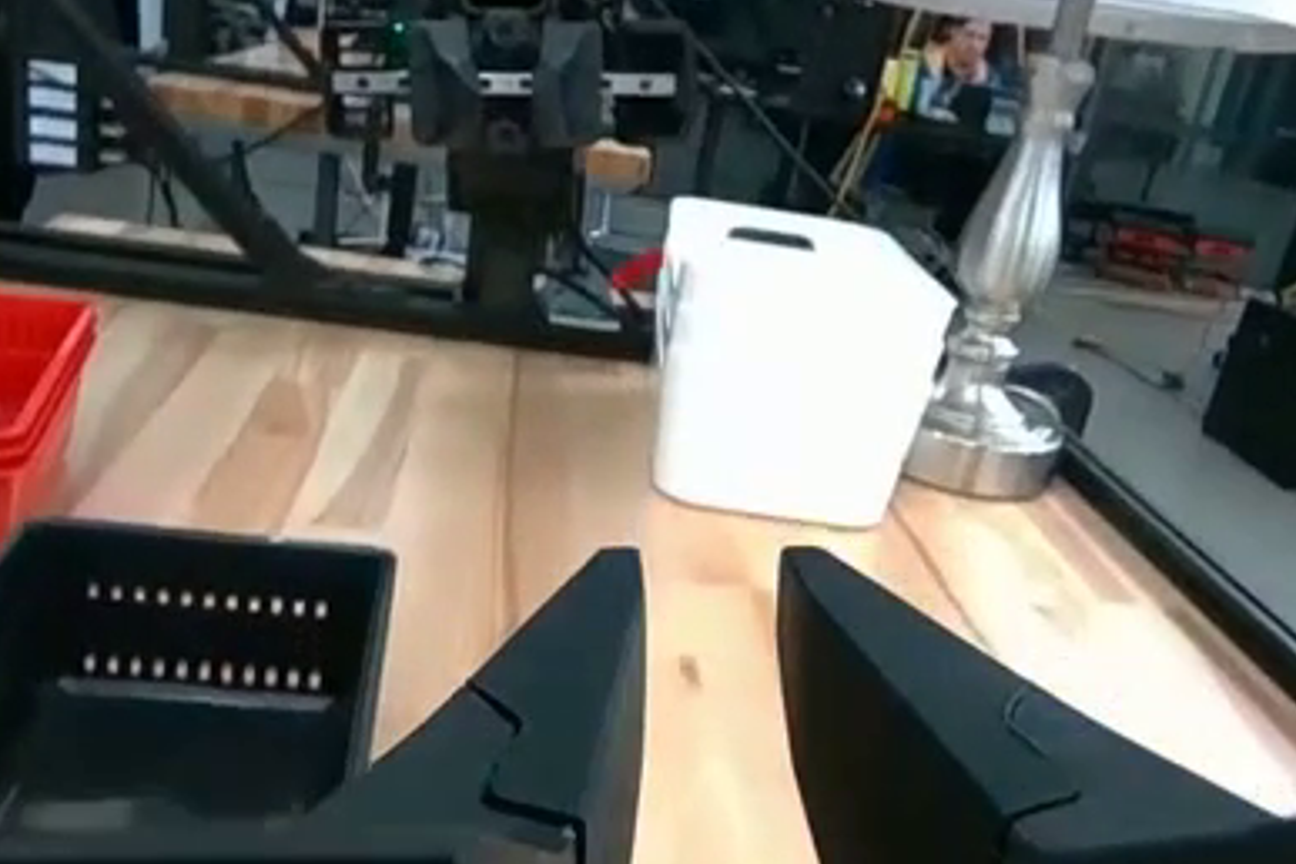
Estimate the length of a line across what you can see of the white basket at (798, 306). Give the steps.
Real size ≈ 13.2 cm
Edges: (657, 345), (928, 387)
Apparent size = √((928 − 657)² + (387 − 345)²) = 274 px
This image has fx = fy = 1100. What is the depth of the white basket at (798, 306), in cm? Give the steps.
Distance from the camera = focal length × real size ÷ apparent size = 1100 × 13.2 ÷ 274 = 53.0 cm
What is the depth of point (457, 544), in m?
0.479
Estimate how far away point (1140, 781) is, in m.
0.062
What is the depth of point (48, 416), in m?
0.409
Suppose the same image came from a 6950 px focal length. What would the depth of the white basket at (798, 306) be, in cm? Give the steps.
Distance from the camera = focal length × real size ÷ apparent size = 6950 × 13.2 ÷ 274 = 334.8 cm
